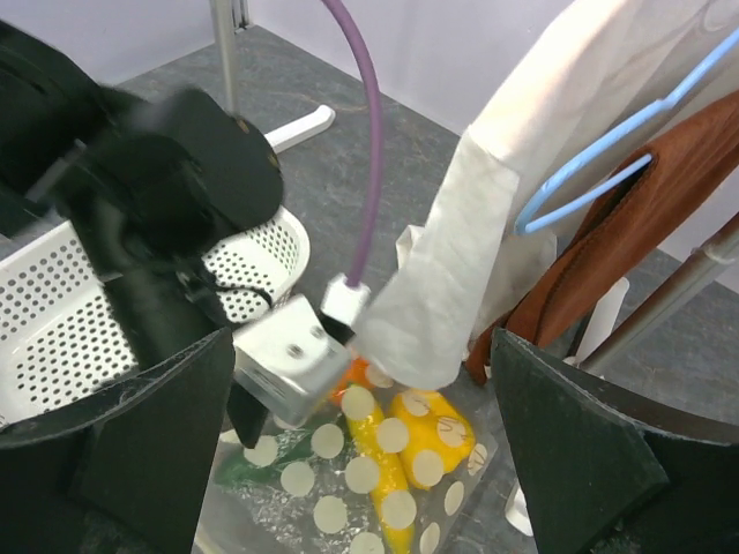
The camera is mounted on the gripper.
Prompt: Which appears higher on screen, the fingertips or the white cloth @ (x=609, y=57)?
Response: the white cloth @ (x=609, y=57)

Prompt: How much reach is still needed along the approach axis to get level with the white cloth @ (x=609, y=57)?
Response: 13.2 centimetres

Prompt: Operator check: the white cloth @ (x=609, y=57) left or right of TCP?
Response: right

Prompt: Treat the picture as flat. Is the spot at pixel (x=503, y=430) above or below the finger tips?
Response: below

